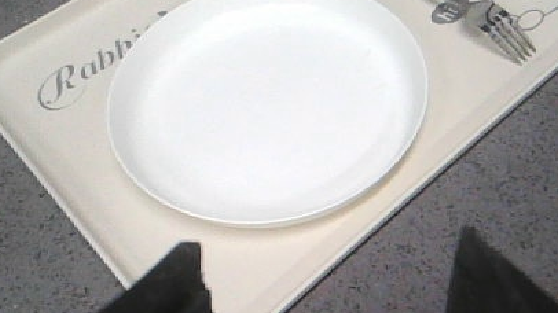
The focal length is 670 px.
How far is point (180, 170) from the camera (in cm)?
37.3
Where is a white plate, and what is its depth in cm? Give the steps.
Pixel: (270, 98)
Edge pixels: (109, 102), (425, 102)
Span in the image = 425 - 109 = 316 px
True span ~ 18.1 cm
Distance from the camera = focal length * true span / span in the image = 670 * 18.1 / 316 = 38.4 cm
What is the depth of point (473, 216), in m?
0.347
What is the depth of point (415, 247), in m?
0.339
